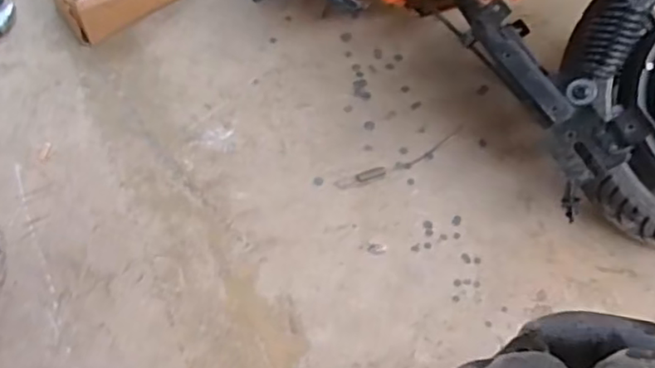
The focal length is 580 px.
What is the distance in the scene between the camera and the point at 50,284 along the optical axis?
74.3 centimetres

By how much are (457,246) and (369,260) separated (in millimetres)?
118

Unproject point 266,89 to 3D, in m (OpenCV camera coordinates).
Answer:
(-0.097, -0.149, 0.914)

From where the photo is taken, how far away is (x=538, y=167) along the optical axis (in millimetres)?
881

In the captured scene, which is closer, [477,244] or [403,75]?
[477,244]

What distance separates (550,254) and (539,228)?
0.123 ft

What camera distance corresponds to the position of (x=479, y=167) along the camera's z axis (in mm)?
878

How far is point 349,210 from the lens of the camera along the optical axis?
32.53 inches

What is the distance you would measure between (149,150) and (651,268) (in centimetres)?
69.3

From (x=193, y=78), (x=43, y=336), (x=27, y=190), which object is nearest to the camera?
(x=43, y=336)

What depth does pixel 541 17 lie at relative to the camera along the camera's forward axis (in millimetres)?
1025

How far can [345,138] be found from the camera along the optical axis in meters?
0.878

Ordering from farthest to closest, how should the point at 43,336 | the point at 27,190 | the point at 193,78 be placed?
the point at 193,78
the point at 27,190
the point at 43,336

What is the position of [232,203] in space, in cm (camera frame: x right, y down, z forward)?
(-13.5, 2.8, 81.9)

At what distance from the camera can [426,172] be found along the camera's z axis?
863 mm

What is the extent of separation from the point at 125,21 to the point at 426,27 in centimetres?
48.6

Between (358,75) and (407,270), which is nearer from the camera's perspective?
(407,270)

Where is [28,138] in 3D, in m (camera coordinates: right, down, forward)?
(-0.461, -0.072, 0.847)

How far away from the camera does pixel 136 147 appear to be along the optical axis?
33.49 inches

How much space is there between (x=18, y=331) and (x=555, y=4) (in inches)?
38.52

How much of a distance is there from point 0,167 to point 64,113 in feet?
0.414

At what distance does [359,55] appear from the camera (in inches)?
37.41

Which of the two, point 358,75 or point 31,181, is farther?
point 358,75
